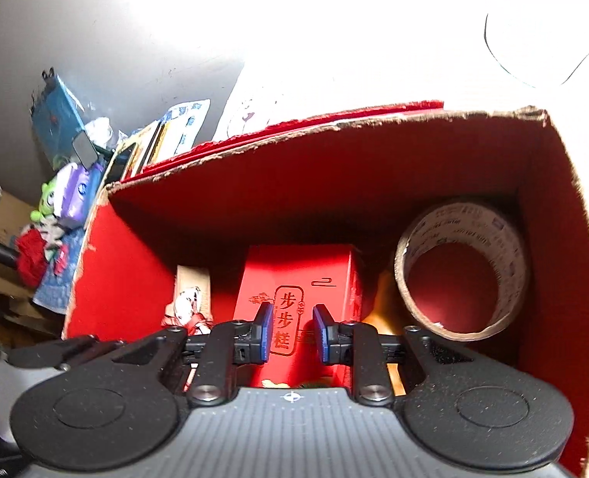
The camera is separated from the tape roll at pixel (x=464, y=267) by 192 millimeters.
In this image, the depth of the carton at pixel (x=293, y=281) is roughly 195 millimeters.
In the real scene, the tape roll at pixel (x=464, y=267) and the carton at pixel (x=293, y=281) are separated by 130 millimeters, point to point.
Looking through the camera, the surface at (x=85, y=342) is about 150 millimeters away.
